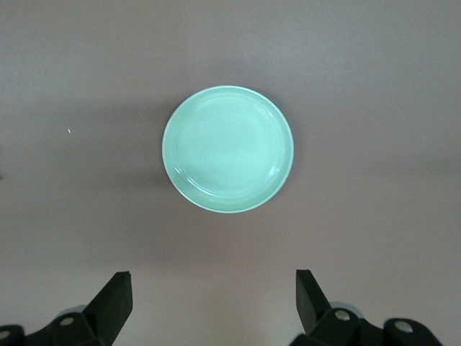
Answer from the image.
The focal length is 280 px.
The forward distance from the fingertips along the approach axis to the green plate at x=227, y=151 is 28.6 cm.
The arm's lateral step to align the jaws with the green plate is 0.7 cm to the right.
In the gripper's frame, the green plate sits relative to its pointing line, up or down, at 6.4 cm up.
